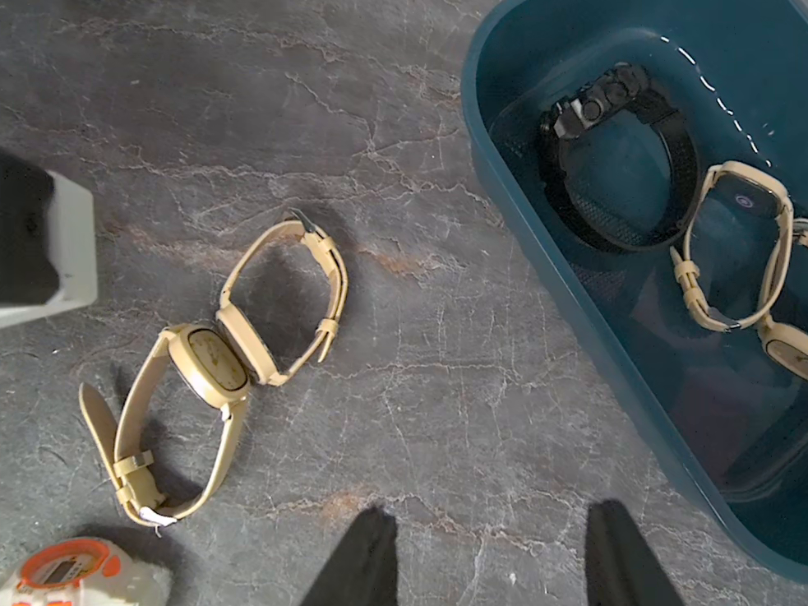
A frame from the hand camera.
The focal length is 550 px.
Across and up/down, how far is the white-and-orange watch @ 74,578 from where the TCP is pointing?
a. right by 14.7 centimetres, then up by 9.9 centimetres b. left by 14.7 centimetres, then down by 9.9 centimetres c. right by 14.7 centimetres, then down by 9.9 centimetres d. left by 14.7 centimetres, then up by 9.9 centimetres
b
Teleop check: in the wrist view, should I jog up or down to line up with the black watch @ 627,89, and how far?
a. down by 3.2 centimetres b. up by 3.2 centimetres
b
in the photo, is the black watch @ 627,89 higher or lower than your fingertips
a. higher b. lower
a
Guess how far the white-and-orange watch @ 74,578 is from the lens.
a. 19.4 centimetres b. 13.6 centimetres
a
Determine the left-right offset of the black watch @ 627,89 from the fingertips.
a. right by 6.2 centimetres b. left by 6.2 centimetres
a
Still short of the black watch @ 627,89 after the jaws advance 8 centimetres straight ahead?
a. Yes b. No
a
